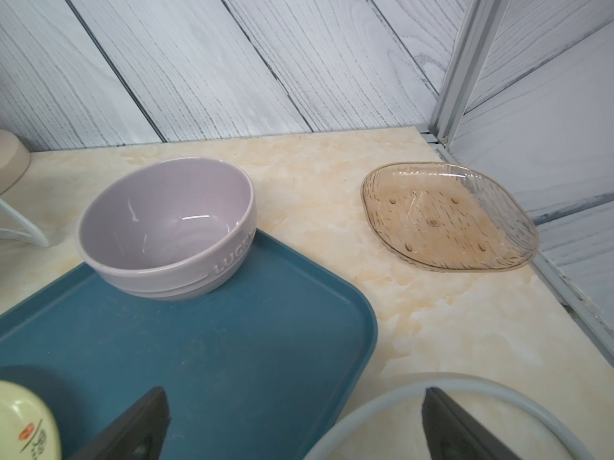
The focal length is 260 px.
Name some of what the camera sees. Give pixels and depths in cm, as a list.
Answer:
- blue tray (211, 339): 17.0 cm

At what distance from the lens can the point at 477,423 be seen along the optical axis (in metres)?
0.074

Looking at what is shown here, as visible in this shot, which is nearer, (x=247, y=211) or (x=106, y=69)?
(x=247, y=211)

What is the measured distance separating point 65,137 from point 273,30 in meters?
0.328

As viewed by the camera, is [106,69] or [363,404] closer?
[363,404]

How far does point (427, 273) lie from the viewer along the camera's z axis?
0.714 feet

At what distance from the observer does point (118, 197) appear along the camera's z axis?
0.610 feet

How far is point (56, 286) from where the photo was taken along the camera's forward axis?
186 mm

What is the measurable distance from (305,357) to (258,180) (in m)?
0.193

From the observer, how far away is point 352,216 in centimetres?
26.0

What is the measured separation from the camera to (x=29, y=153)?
33.7 cm

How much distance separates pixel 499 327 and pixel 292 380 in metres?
0.152

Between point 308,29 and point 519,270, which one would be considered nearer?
point 519,270

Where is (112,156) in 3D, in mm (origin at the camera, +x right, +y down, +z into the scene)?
(-254, -89, 329)

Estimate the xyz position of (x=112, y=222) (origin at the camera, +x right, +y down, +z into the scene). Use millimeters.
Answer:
(-140, -5, 179)

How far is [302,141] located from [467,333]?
0.910ft

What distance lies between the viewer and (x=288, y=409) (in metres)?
0.144

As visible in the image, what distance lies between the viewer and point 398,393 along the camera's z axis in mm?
152
